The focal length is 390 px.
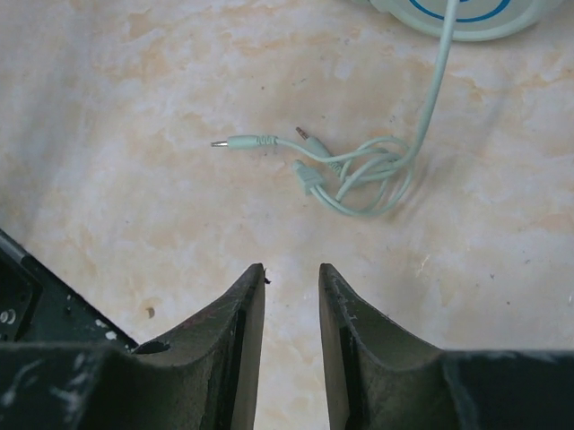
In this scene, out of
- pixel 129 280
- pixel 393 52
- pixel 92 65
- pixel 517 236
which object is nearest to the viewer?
pixel 517 236

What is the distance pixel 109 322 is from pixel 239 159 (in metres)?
0.17

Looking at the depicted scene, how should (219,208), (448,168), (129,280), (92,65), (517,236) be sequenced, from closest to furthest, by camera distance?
(517,236) < (448,168) < (219,208) < (129,280) < (92,65)

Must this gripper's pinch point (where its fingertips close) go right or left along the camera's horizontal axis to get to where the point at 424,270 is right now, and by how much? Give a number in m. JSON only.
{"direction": "right", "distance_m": 0.076}

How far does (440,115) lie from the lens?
22.6cm

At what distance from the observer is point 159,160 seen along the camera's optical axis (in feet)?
1.06

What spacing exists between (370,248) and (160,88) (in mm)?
230

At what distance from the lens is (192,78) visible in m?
0.32

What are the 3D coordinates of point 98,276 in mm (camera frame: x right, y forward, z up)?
(-161, 337, -53)

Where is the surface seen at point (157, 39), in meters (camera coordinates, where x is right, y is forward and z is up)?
(-0.115, 0.350, 0.156)

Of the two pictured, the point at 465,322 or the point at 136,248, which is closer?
the point at 465,322

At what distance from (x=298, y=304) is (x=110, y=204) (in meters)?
0.20

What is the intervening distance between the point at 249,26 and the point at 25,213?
0.29 metres

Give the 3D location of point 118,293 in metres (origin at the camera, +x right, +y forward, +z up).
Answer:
(-0.138, 0.322, -0.064)

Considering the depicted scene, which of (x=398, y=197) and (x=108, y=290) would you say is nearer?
(x=398, y=197)

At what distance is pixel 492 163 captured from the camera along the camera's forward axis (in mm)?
208

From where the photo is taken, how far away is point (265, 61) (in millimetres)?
291

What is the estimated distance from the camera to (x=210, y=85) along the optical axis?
31.2 cm

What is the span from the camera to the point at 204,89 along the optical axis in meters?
0.31

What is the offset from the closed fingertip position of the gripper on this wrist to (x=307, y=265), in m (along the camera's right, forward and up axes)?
(0.011, 0.101, -0.011)

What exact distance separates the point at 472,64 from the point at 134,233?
275 millimetres

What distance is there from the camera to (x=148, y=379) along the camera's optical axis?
4.1 cm

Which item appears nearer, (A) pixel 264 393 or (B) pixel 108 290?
(A) pixel 264 393

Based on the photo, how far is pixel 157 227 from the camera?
31.4 cm

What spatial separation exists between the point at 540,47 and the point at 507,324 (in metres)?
0.15

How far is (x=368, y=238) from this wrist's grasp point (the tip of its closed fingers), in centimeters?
9.8

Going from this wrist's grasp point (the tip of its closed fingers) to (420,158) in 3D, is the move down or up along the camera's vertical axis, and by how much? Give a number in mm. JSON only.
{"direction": "up", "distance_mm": 55}
